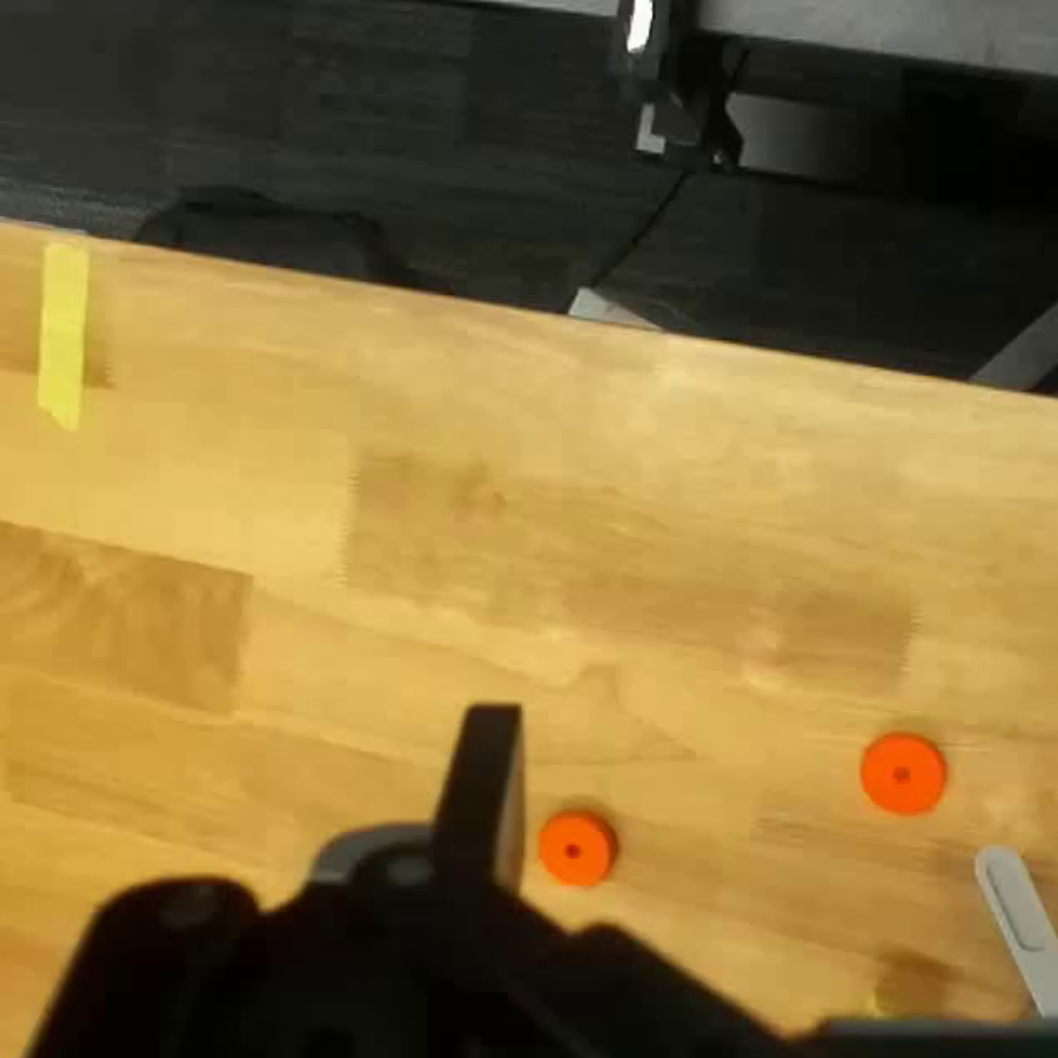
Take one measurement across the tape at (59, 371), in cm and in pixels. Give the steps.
Actual size ≈ 8.8 cm
Opposite edges: (58, 424), (67, 243)
Size in pixels = √((67 - 58)² + (424 - 243)²) = 181 px
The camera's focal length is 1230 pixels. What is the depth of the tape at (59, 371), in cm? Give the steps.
Distance = focal length · actual size / size in pixels = 1230 · 8.8 / 181 = 59.8 cm
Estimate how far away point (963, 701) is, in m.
0.542
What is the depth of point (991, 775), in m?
0.545
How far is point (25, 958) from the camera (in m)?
0.684
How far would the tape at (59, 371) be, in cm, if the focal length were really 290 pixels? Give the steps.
Distance = focal length · actual size / size in pixels = 290 · 8.8 / 181 = 14.1 cm
